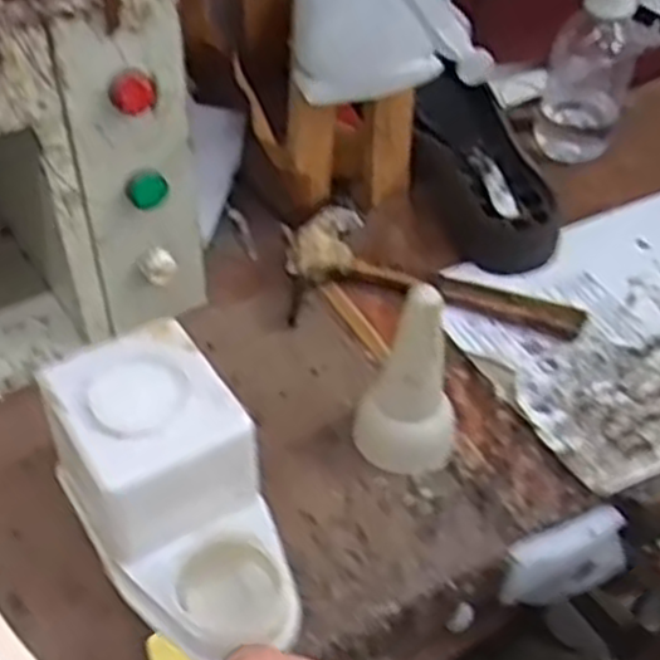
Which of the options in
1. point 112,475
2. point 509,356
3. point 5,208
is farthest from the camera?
point 5,208

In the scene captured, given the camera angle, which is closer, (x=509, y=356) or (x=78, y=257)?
(x=78, y=257)

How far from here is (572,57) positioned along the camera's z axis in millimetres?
873

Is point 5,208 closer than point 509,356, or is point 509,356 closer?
point 509,356

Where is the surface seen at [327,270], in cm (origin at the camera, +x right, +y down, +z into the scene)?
(-0.3, -4.7, 75.6)

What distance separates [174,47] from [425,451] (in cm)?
31.7

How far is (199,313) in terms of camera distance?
0.759 meters

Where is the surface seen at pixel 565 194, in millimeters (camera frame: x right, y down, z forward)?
(217, -125, 899)

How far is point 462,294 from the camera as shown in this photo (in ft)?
2.436

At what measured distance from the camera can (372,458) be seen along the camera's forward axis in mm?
648

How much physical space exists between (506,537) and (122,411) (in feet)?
0.888

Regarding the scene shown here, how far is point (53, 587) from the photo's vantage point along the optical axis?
0.571 meters

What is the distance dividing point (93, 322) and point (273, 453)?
7.06 inches

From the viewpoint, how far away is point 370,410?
25.61 inches

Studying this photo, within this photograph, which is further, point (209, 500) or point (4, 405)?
point (4, 405)

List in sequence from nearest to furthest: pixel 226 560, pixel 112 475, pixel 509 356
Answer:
pixel 112 475
pixel 226 560
pixel 509 356

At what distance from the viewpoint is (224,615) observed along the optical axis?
0.534 m

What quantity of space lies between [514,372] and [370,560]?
0.641ft

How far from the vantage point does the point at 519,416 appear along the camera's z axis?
68.3cm

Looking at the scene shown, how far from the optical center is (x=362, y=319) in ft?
2.476

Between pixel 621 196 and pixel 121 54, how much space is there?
51.6 cm

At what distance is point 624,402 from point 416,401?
0.165 meters

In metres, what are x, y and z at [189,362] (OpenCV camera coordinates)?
(-0.087, 0.020, 0.561)
